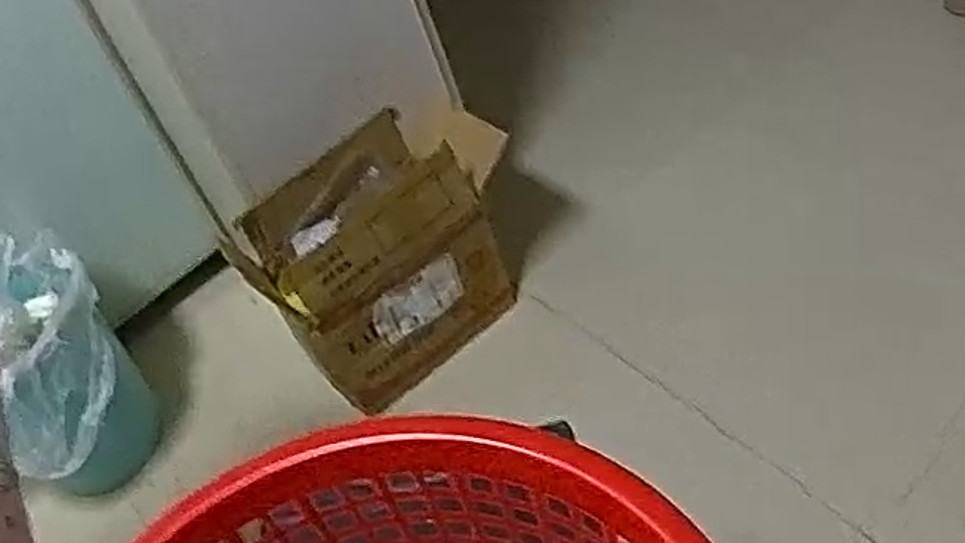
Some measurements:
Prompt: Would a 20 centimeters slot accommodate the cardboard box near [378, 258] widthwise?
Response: no

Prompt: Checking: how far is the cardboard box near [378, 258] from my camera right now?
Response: approximately 104.0 centimeters

